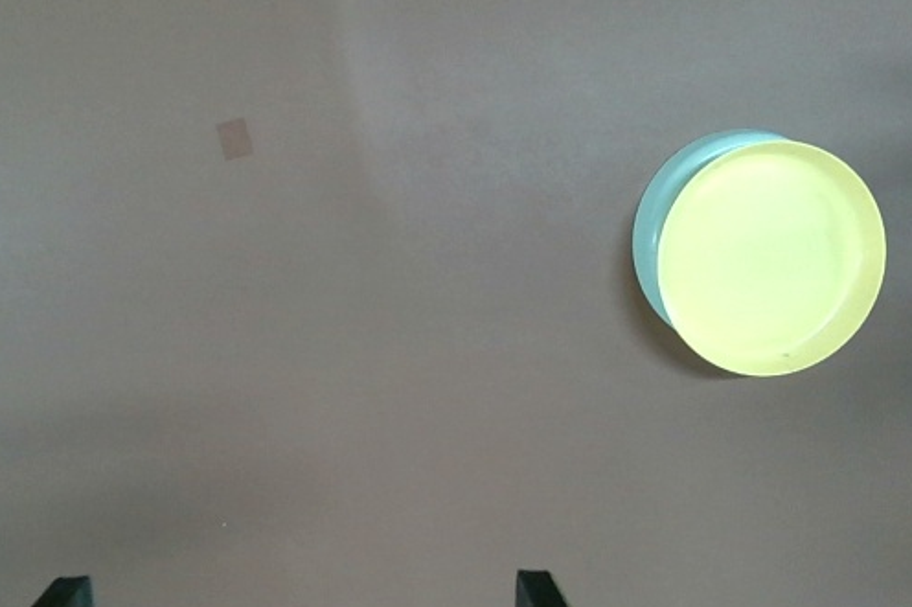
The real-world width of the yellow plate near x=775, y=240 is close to 18 cm.
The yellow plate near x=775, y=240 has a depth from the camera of 57 cm.
